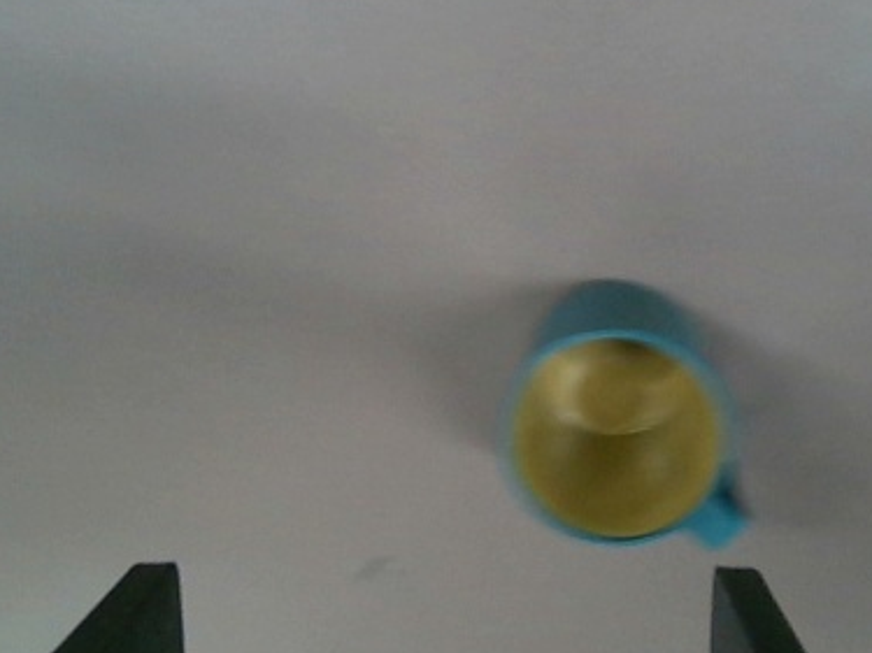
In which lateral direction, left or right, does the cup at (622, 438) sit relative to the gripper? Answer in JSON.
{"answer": "right"}
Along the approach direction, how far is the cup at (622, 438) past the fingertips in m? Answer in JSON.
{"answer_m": 0.24}
